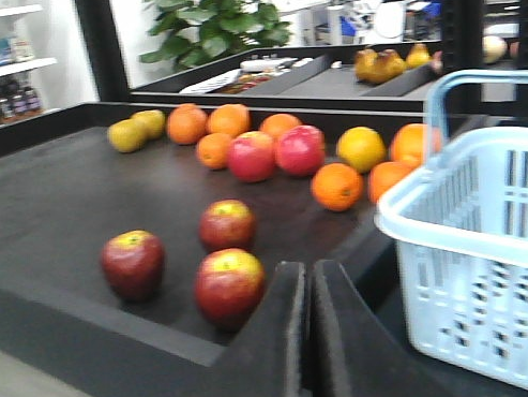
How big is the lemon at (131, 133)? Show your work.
Actual span ≈ 8.9 cm
Opposite edges: (109, 142), (145, 129)
Span in pixels = √((145 − 109)² + (142 − 129)²) = 38 px
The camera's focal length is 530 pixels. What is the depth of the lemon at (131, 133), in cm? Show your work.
Depth = focal length × actual span / span in pixels = 530 × 8.9 / 38 = 124.1 cm
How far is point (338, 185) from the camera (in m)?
0.798
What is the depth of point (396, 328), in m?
0.543
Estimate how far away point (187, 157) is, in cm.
120.0
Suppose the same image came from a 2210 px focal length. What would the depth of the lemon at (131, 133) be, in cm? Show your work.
Depth = focal length × actual span / span in pixels = 2210 × 8.9 / 38 = 517.6 cm
